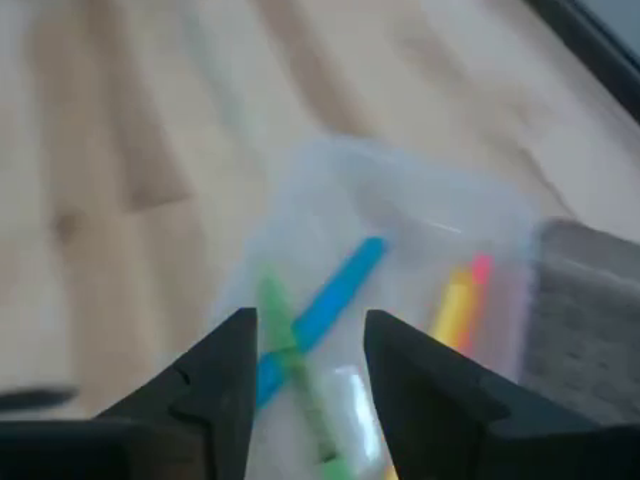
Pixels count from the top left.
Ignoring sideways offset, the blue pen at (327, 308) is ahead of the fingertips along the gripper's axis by 110 mm.
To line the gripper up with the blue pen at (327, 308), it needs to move 19 mm right.
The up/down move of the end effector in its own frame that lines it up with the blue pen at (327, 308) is 55 mm down.
